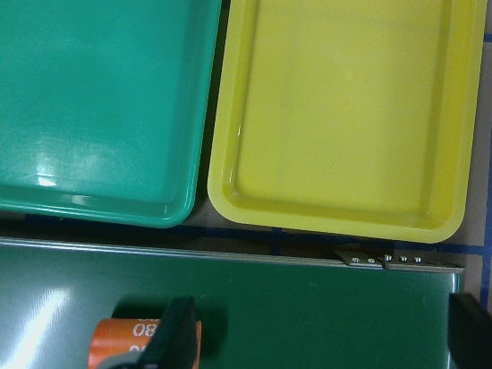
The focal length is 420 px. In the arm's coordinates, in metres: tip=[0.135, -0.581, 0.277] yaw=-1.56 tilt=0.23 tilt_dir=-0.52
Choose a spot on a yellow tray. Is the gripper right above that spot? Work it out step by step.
Yellow tray: pixel (351, 80)
Where the gripper would land: (270, 233)
Gap right in the image ≈ 0.089 m
Gap up in the image ≈ 0.161 m
Image right, in the arm's axes = (cos(yaw), sin(yaw)) = (cos(-1.56), sin(-1.56)) = (0.011, -1.000)
Image up, in the arm's axes = (-sin(yaw), cos(yaw)) = (1.000, 0.011)
Move = gap right × image right + gap up × image up = 0.089 × (0.011, -1.000) + 0.161 × (1.000, 0.011) = (0.162, -0.087) m
New position = tip + move = (0.135, -0.581) + (0.162, -0.087) = (0.297, -0.668) m
Length of the move = √(0.162² + (-0.087)²) = 0.184 m
Lined up (within 0.02 m)? 0.184 ≥ 0.02, so no
